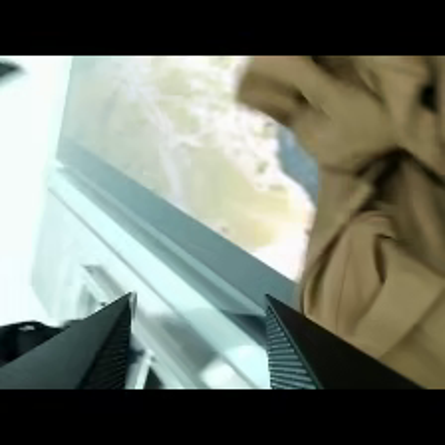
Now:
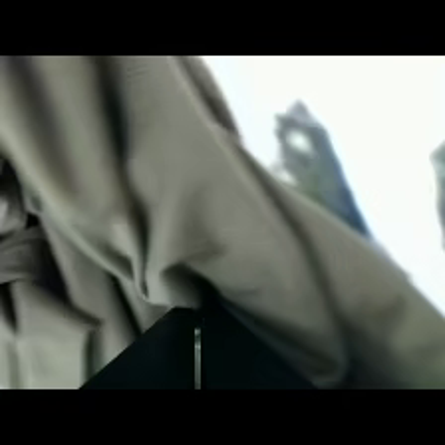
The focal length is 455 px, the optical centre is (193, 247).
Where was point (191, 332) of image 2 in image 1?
on the gripper
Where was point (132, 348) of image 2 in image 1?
on the gripper
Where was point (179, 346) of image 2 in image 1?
on the gripper
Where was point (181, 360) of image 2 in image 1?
on the gripper
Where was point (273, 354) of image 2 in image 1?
on the gripper
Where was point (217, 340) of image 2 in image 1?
on the gripper
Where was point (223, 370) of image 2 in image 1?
on the gripper
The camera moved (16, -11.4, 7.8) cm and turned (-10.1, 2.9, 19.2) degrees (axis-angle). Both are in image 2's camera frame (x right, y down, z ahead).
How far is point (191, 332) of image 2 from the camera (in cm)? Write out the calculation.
Match in image 1: it moves with the camera, so can't triangulate
Estimated depth ≈ 13.6 cm
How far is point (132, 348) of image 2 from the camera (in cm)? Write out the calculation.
Match in image 1: it moves with the camera, so can't triangulate
Estimated depth ≈ 11.9 cm
